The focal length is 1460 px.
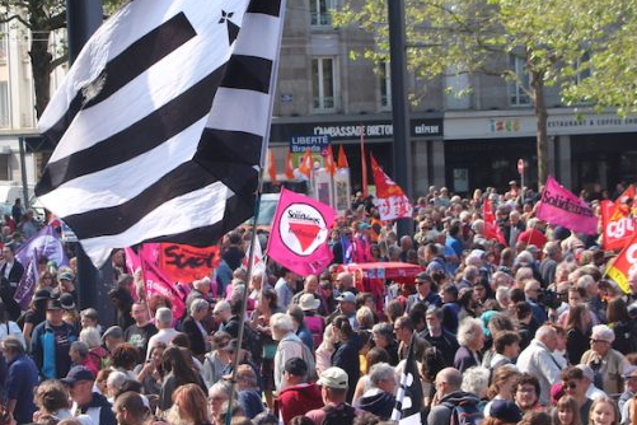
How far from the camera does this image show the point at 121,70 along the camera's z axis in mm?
7234

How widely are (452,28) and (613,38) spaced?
54.0ft

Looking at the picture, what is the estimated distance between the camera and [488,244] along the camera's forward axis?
21.7 meters

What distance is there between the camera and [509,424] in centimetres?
774

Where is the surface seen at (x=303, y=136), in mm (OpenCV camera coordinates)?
(-526, -2604, 50086)

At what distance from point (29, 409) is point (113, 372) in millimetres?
1649

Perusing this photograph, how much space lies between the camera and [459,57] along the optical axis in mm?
42066

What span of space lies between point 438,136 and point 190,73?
152ft

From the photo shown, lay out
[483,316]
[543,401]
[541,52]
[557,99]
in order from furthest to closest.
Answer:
[557,99]
[541,52]
[483,316]
[543,401]

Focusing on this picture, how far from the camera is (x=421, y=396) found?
32.6 ft

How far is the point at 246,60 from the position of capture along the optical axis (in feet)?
22.7

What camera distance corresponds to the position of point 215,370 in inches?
444

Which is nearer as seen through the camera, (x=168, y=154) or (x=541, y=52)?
(x=168, y=154)

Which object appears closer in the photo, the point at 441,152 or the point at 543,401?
the point at 543,401

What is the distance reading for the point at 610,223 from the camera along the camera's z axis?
792 inches

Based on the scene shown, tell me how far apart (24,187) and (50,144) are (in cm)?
3371

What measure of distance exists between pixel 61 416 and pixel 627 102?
20.3 m

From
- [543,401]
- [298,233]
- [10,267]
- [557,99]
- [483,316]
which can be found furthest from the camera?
[557,99]

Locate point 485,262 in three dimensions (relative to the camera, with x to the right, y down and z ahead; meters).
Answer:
(2.07, 0.62, 18.34)

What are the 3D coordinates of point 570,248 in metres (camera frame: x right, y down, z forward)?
(3.41, 0.49, 19.99)

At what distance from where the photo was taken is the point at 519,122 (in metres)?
54.2

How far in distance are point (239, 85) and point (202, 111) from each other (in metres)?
0.21
